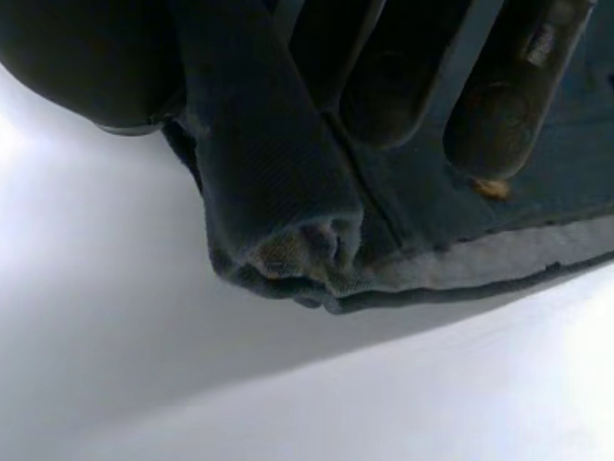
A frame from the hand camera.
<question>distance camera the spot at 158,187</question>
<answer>Close to 0.197 m.</answer>
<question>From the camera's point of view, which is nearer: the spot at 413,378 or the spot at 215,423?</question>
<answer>It's the spot at 215,423.</answer>
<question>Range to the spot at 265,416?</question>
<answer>Roughly 0.184 m.</answer>
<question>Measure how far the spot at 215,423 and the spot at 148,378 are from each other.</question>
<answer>Best guess: 0.021 m.</answer>
